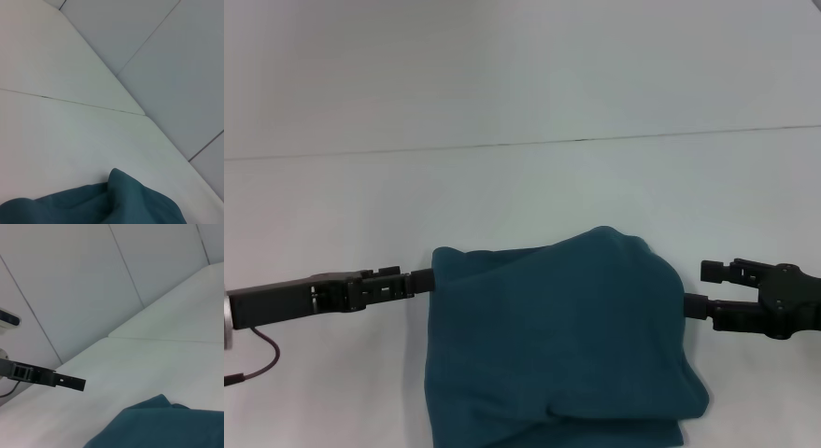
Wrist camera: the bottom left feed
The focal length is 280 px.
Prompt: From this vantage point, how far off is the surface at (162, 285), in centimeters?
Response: Depth: 115.4 centimeters.

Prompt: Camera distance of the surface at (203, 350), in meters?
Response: The camera is 0.587 meters from the surface at (203, 350).

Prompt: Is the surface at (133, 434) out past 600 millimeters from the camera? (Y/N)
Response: N

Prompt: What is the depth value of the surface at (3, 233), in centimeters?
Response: That's 85.6 centimeters.

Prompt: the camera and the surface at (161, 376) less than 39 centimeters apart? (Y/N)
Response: N

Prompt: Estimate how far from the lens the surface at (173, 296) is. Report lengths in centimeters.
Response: The surface at (173, 296) sits about 104.9 centimeters away.

